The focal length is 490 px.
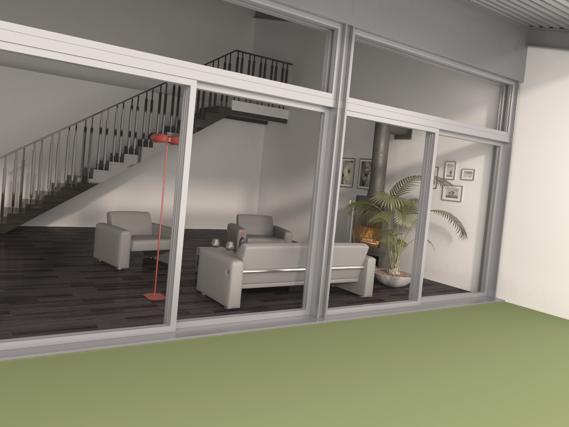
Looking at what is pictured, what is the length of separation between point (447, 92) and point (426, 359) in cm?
496

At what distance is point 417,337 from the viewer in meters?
4.88

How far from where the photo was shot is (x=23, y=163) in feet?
28.4

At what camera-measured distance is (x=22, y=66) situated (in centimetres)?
1025

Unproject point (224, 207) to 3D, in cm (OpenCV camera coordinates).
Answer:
(-148, 31, 1205)

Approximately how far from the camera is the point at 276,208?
466 inches

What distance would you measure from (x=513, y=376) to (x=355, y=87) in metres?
6.76

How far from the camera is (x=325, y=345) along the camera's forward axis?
440 cm

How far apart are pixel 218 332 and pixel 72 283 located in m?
2.27

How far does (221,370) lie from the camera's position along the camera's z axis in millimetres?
3651

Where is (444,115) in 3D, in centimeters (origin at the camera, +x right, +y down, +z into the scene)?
(258, -128, 795)

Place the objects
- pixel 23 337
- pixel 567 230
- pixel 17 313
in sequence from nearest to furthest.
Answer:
pixel 23 337 → pixel 17 313 → pixel 567 230

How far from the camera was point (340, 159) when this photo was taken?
5.14 m

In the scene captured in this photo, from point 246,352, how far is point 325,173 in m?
2.03

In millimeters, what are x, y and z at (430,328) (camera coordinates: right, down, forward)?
(1554, 1426, 5227)

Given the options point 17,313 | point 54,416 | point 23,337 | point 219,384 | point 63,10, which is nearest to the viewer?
point 54,416

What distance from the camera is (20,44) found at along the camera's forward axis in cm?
346

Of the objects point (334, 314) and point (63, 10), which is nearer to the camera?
point (334, 314)

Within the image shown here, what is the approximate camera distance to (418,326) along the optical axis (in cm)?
527

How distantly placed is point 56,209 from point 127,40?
4239mm

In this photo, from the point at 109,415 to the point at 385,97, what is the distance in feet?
24.5

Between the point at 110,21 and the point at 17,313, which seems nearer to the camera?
the point at 17,313

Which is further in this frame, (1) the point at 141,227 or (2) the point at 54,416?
(1) the point at 141,227
